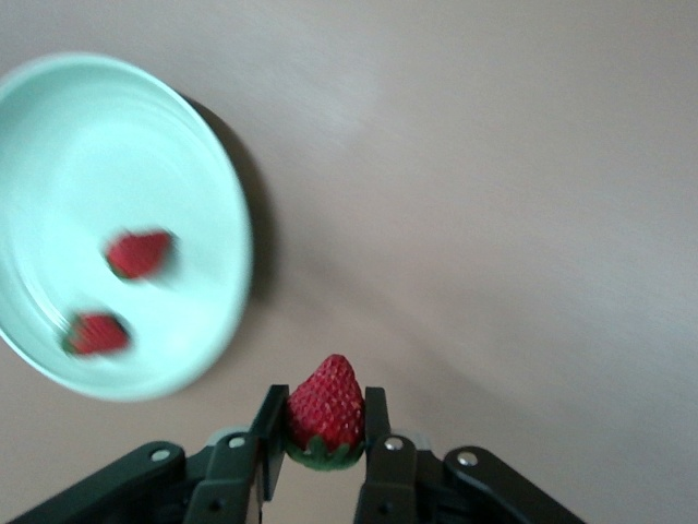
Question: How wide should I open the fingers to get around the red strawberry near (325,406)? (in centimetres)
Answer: That'd be about 2.6 centimetres.

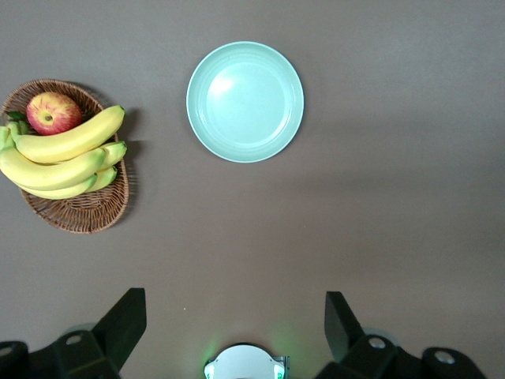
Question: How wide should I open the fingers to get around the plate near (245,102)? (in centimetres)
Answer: That'd be about 20.0 centimetres.

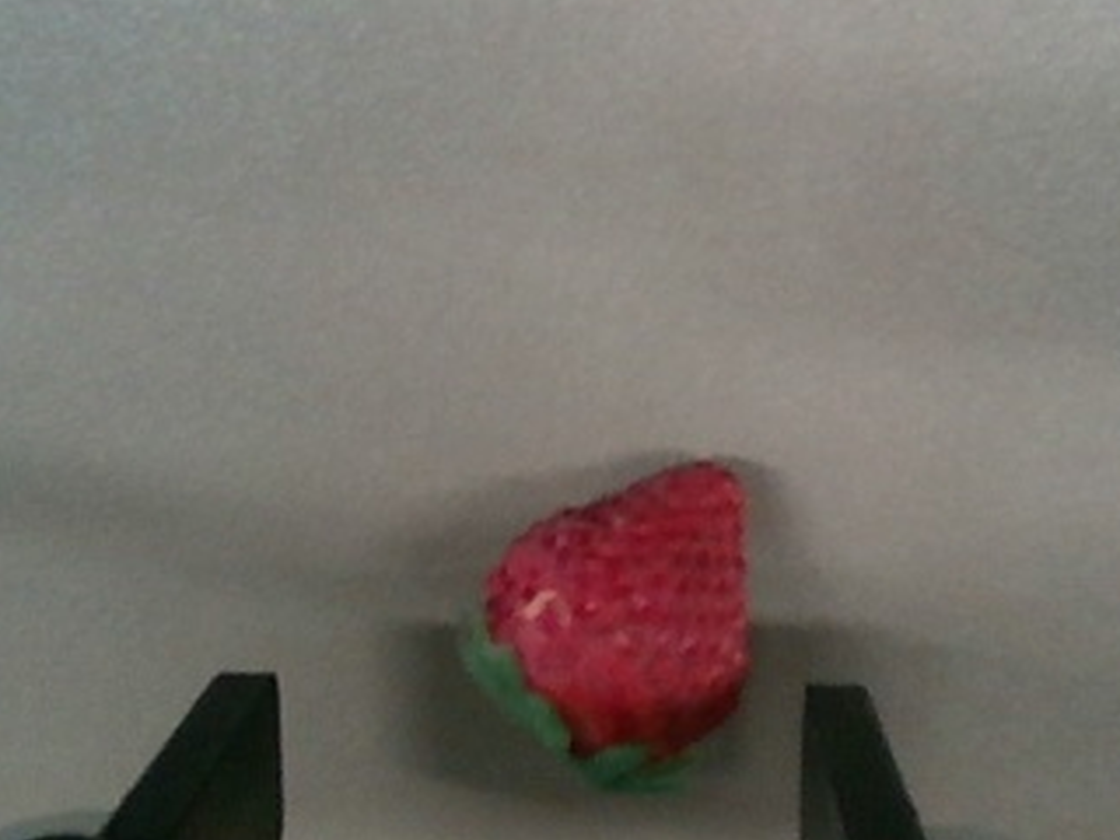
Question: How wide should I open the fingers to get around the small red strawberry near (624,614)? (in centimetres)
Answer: That'd be about 3.0 centimetres.

